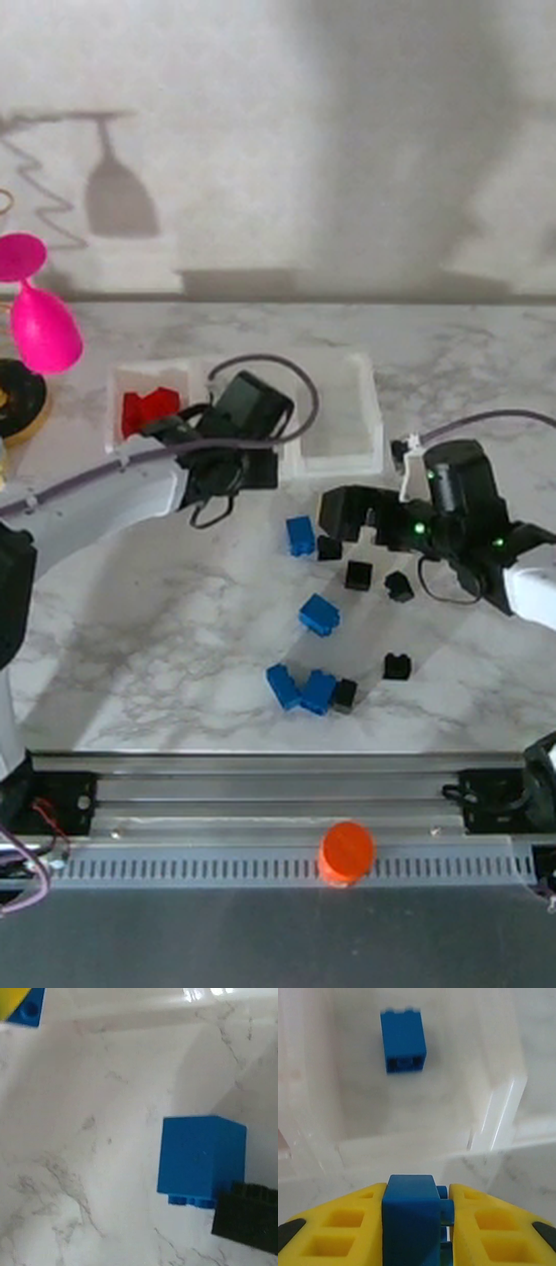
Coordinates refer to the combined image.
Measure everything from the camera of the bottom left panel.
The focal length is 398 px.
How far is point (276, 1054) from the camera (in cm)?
20.8
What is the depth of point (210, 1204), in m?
0.18
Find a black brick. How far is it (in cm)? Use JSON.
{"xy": [261, 1216], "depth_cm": 15.9}
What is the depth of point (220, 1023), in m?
0.23
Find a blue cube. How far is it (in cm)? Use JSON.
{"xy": [201, 1155], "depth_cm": 18.4}
